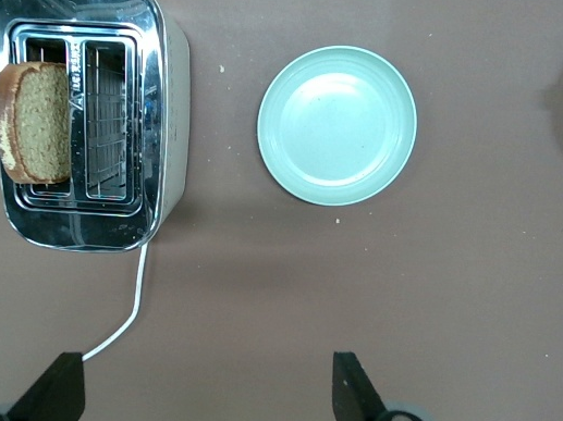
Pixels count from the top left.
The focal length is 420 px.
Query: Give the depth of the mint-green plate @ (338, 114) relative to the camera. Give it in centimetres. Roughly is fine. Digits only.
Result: 54
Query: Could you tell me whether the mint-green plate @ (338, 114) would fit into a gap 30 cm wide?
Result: Yes.
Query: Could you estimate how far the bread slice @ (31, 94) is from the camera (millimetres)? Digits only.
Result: 344
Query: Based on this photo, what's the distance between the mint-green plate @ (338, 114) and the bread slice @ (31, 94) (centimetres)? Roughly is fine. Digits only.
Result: 36
